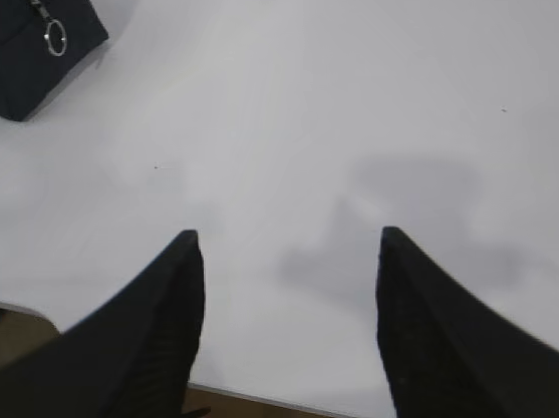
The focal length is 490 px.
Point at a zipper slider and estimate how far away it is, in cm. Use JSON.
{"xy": [51, 22], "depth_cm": 40.4}
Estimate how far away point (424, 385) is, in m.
0.085
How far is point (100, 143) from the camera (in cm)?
40.5
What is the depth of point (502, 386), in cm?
6.1
